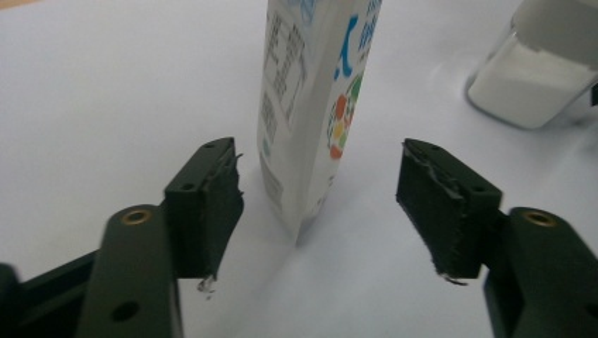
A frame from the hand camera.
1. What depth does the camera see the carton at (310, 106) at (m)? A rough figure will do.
0.12 m.
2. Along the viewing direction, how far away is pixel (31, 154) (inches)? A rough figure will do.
8 in.
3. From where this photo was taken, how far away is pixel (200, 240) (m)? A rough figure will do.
0.08 m.
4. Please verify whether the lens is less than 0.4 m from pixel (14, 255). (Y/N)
Y.
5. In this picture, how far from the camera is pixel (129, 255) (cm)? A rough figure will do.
6 cm.
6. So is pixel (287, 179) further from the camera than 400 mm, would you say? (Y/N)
N.
